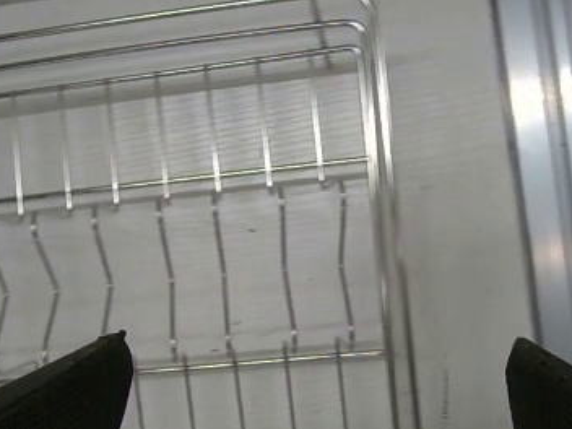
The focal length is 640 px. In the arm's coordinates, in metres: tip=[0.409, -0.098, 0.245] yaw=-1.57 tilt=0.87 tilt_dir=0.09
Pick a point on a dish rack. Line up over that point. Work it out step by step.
Dish rack: at (142, 150)
Spot straight below the gripper: (375, 300)
Offset right in the image ≈ -0.144 m
Offset up in the image ≈ 0.091 m
Image right, in the arm's axes = (cos(yaw), sin(yaw)) = (cos(-1.57), sin(-1.57)) = (0.001, -1.000)
Image up, in the arm's axes = (-sin(yaw), cos(yaw)) = (1.000, 0.001)
Move = offset right · image right + offset up · image up = -0.144 · (0.001, -1.000) + 0.091 · (1.000, 0.001) = (0.091, 0.144) m
Target = tip + move = (0.409, -0.098) + (0.091, 0.144) = (0.500, 0.046) m
Distance to move = √(0.091² + 0.144²) = 0.170 m
Lined up before moving (within 0.02 m)? 0.170 ≥ 0.02, so no
